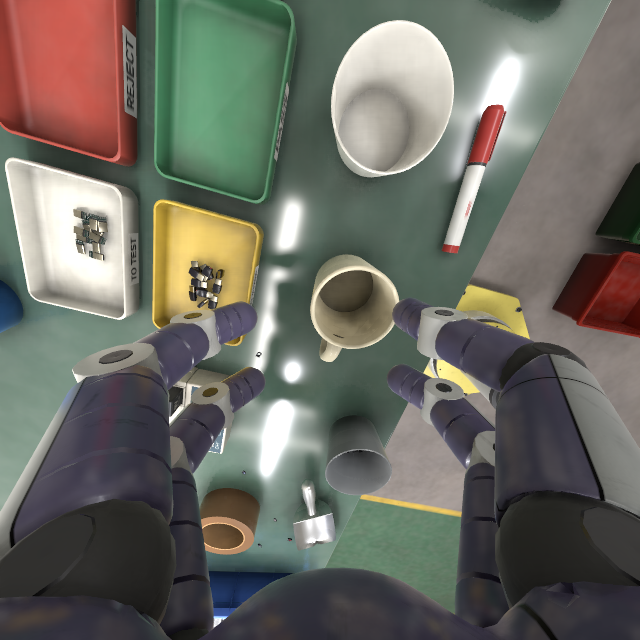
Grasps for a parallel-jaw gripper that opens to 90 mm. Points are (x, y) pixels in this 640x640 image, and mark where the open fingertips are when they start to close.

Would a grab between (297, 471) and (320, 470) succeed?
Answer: No

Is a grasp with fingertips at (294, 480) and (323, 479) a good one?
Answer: Yes

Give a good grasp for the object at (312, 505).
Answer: [[299, 489], [321, 487]]

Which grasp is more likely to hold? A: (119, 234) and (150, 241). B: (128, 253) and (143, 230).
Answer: A

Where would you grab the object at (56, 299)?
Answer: [[119, 239], [151, 245]]

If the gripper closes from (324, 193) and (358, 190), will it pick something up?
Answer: No

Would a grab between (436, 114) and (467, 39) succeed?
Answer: No

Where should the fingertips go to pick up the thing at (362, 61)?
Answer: [[395, 97], [421, 18]]

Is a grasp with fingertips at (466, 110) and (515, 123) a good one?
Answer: No

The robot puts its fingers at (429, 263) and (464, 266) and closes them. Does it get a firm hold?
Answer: No

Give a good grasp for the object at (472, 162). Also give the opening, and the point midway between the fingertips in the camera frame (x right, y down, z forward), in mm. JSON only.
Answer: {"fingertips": [[449, 183], [483, 188]], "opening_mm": 38, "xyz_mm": [158, -144, 262]}

